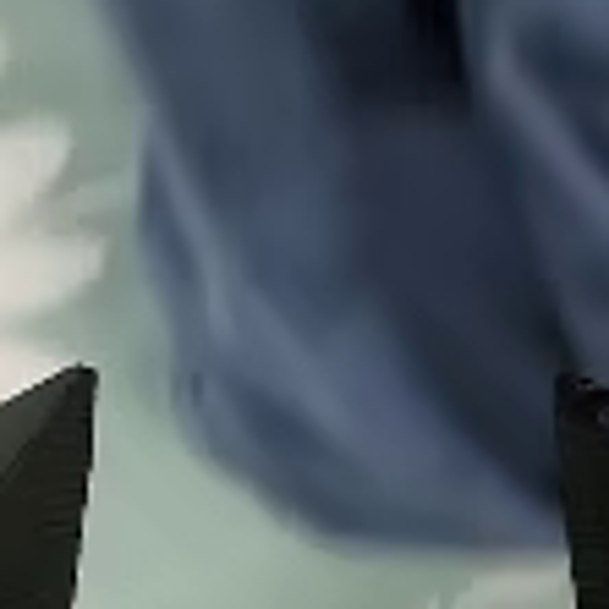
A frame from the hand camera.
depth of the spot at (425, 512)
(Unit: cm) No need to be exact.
About 28 cm from the camera.

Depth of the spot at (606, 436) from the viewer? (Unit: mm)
It's 105 mm away.

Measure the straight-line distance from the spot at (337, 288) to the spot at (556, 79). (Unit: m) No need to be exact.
That's roughly 0.06 m.

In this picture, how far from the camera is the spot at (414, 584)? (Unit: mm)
Its depth is about 285 mm.

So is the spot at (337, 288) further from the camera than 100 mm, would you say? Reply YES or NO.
YES

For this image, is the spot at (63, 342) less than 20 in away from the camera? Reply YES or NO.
YES

